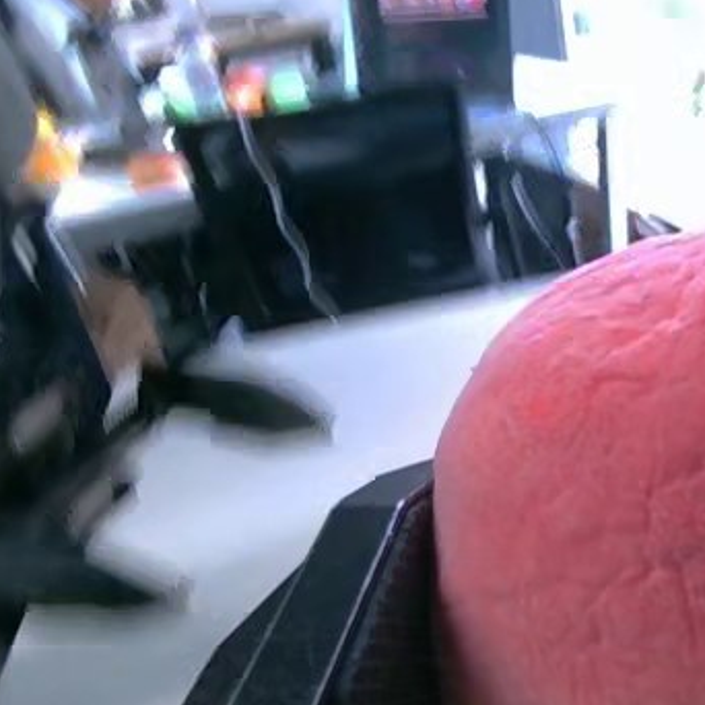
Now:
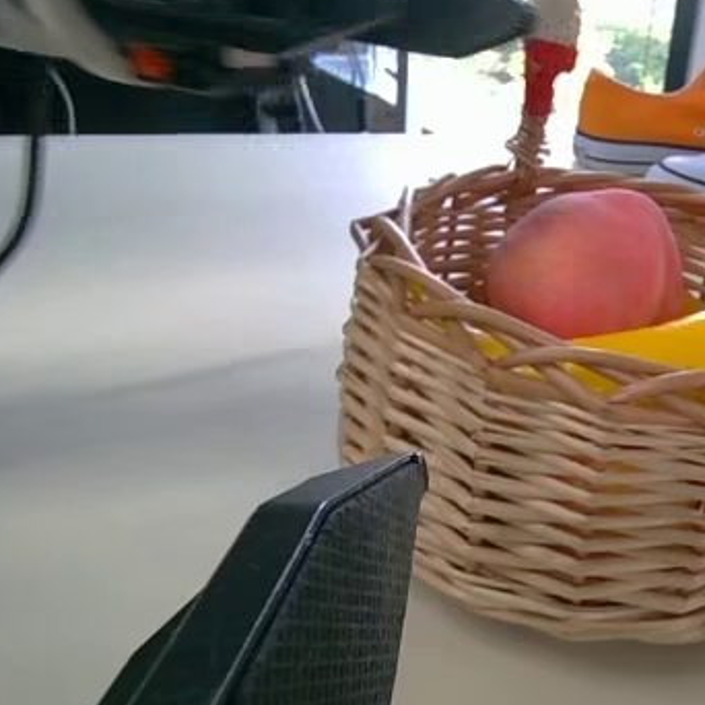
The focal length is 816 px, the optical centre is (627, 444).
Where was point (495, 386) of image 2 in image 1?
out of view
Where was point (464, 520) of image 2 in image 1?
out of view
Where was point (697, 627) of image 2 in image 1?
out of view
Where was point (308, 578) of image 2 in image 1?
on the gripper
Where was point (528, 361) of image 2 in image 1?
out of view
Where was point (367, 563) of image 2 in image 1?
on the gripper
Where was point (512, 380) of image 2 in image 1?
out of view
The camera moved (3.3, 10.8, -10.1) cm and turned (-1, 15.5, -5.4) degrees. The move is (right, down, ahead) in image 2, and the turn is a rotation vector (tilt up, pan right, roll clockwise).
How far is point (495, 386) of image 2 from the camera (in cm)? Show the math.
Same point in image 1: out of view, so can't triangulate
Depth: about 22.5 cm
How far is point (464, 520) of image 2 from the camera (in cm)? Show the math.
Same point in image 1: out of view, so can't triangulate
Depth: about 24.8 cm
